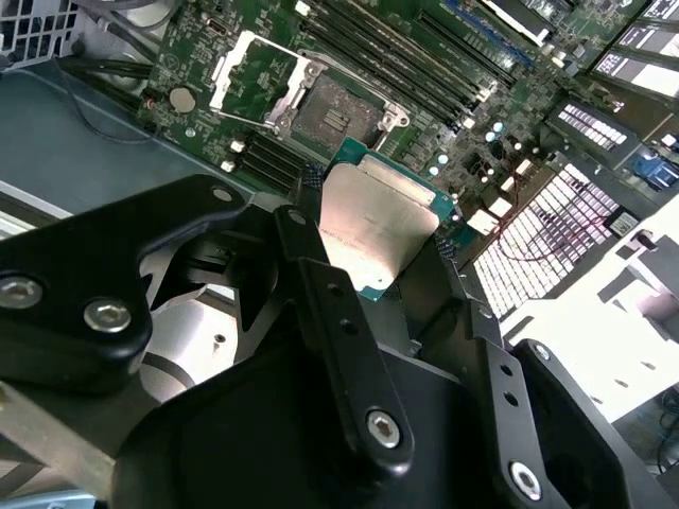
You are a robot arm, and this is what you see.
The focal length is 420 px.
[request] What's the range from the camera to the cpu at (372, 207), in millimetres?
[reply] 143 mm
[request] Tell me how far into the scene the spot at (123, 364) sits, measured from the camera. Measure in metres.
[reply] 0.061 m
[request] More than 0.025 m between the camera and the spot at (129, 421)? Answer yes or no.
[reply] yes
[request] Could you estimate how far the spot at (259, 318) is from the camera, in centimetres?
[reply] 9.8 cm
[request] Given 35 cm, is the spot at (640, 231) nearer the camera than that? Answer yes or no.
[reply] yes
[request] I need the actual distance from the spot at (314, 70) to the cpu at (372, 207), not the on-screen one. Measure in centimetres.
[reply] 21.6 cm
